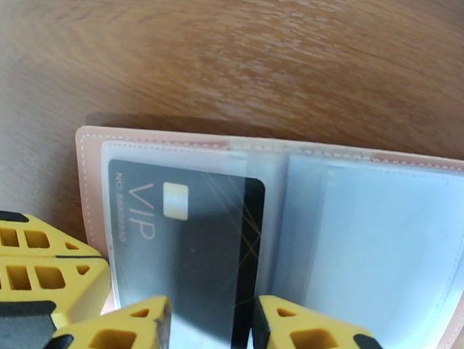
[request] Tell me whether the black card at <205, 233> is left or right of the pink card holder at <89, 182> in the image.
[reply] right
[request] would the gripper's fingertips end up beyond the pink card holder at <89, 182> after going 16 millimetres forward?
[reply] no
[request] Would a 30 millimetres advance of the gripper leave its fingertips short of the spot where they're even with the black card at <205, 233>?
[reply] no
